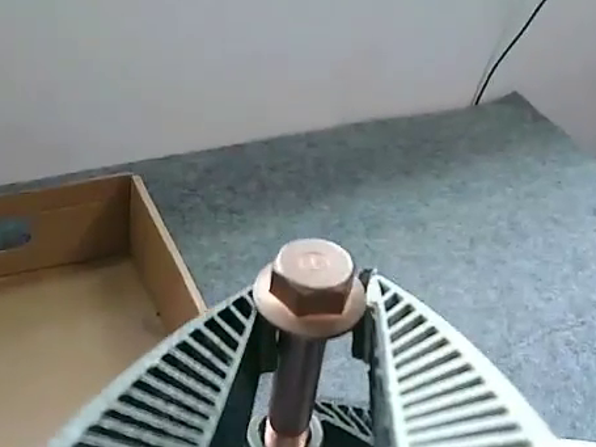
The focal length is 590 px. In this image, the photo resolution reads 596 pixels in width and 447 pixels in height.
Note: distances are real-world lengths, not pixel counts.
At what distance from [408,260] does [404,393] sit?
0.40 meters

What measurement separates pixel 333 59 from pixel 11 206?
1.082 ft

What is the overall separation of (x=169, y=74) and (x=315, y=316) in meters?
0.42

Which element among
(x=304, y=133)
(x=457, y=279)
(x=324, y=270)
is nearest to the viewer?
(x=324, y=270)

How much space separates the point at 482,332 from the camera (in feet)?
1.42

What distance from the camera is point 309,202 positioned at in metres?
0.52

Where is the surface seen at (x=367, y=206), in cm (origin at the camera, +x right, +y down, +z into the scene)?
(6.2, -1.5, 52.8)

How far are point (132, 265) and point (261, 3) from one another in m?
0.24

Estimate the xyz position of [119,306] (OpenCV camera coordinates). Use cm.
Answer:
(-11.5, 5.3, 38.8)

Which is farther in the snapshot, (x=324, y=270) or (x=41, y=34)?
(x=41, y=34)

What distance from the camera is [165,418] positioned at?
88 mm

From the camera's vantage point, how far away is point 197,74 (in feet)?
1.65

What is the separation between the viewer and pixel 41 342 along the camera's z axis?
35.4cm

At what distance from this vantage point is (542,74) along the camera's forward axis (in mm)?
765

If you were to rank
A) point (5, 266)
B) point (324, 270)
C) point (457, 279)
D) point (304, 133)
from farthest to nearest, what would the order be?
point (304, 133) → point (457, 279) → point (5, 266) → point (324, 270)

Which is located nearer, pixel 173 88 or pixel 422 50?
pixel 173 88

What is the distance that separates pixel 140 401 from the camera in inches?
3.50

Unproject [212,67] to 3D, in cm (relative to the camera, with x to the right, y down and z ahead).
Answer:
(-7.4, -13.5, 50.8)

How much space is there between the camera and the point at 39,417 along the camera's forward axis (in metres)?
0.32

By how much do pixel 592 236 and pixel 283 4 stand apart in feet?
1.17

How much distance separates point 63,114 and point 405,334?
42.8 cm

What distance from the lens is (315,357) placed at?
0.12 metres

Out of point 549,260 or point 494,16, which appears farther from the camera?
point 494,16
